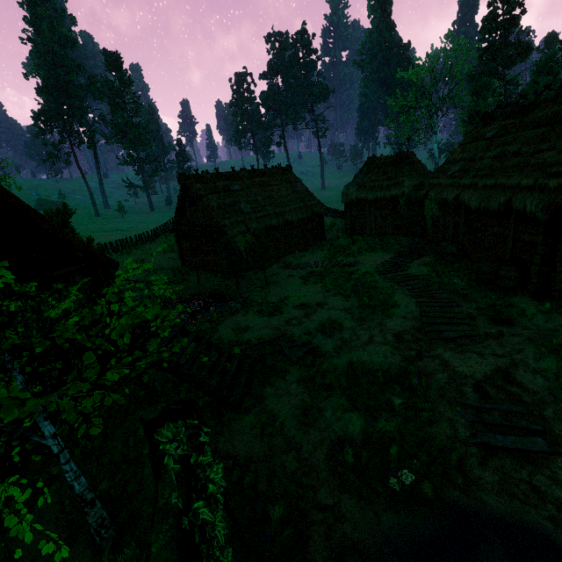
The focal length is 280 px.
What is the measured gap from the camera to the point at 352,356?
8.73 metres

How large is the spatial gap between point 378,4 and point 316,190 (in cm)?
4345

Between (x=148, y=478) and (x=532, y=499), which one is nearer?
(x=532, y=499)

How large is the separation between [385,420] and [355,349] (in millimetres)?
3201

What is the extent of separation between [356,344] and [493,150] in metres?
14.2

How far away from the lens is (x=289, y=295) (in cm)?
1507

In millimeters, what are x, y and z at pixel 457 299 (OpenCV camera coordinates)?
(7187, 731, 11414)

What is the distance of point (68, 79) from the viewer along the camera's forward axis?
52.6m

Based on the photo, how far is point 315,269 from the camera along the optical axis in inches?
774

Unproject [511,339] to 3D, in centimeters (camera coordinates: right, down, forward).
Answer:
(688, 174, 838)

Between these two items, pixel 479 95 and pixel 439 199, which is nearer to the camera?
pixel 439 199

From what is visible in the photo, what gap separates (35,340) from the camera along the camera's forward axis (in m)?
2.69

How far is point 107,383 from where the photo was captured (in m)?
4.20

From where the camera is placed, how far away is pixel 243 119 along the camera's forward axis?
6869 centimetres

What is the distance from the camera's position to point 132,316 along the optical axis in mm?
4566

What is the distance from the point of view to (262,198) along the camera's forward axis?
2467 cm

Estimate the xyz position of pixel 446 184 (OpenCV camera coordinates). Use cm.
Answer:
(1034, -600, 1755)

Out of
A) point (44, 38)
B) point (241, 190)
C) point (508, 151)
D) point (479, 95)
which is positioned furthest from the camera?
point (44, 38)

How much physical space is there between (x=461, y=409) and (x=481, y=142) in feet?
56.4

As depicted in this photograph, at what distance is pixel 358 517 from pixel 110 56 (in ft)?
264

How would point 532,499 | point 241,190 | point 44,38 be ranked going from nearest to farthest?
1. point 532,499
2. point 241,190
3. point 44,38

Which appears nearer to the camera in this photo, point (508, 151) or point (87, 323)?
point (87, 323)

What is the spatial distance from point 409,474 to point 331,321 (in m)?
6.73
